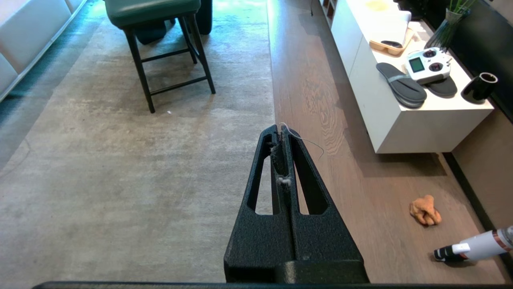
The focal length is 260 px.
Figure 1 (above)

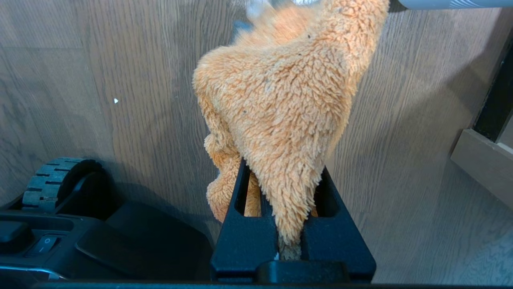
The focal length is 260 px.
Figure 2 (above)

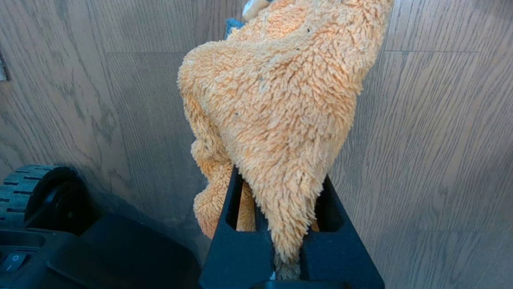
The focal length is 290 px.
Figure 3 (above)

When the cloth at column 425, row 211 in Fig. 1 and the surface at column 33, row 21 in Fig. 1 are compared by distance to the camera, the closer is the cloth at column 425, row 211 in Fig. 1.
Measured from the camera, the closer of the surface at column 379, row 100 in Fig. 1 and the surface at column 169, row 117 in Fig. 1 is the surface at column 379, row 100 in Fig. 1.
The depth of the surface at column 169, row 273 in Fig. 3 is 1.5 feet.
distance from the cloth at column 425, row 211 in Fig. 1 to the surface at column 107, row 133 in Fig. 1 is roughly 5.5 feet
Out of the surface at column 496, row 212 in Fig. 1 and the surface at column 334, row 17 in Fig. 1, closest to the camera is the surface at column 496, row 212 in Fig. 1.
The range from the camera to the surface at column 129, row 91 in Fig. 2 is 1.4 feet.
